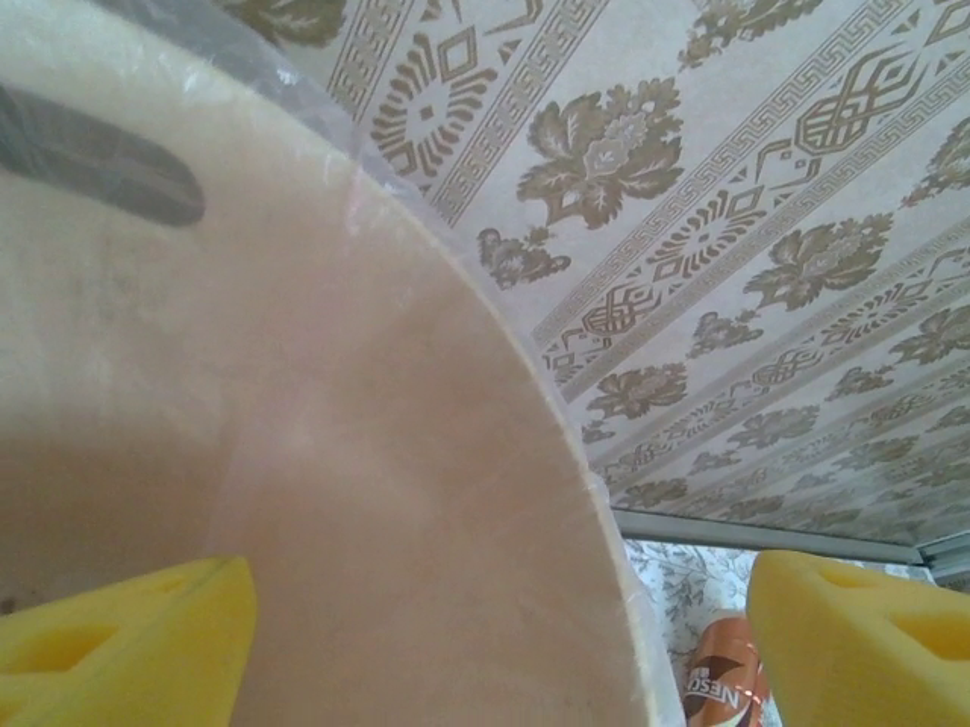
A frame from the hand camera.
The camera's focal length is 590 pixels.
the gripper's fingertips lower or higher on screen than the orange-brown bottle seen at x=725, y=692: higher
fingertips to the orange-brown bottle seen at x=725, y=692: 43.8 centimeters
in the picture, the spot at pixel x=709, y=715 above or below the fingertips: below
